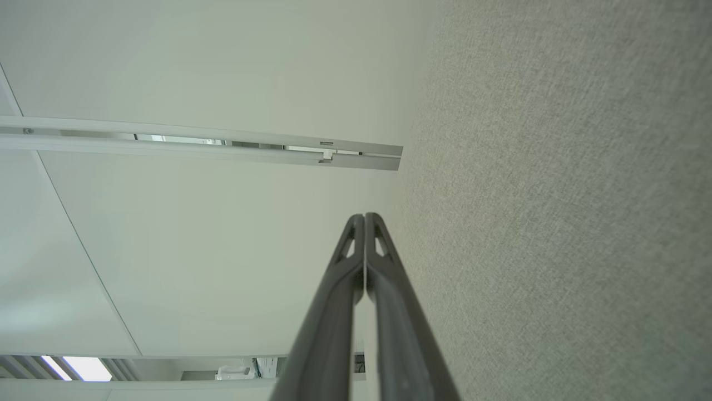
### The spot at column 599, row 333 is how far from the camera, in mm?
130 mm.

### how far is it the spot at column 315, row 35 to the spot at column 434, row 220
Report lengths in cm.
54.1 cm.

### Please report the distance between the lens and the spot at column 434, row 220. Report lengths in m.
0.294 m.

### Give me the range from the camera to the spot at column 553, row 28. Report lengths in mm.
160 mm.

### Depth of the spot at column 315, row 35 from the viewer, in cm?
62.1 cm.

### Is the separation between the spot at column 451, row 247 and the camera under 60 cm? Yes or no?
Yes.

